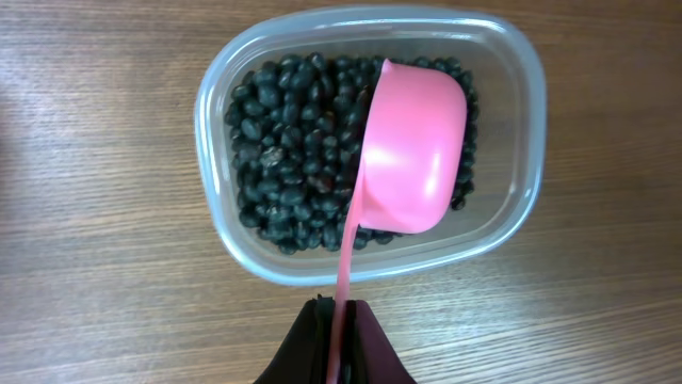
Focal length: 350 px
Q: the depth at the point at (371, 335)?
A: 7.1 centimeters
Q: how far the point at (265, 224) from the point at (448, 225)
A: 14.5 centimeters
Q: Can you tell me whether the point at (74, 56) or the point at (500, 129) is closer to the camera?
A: the point at (74, 56)
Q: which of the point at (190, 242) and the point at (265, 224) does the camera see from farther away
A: the point at (190, 242)
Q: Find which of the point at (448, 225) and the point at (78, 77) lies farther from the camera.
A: the point at (448, 225)
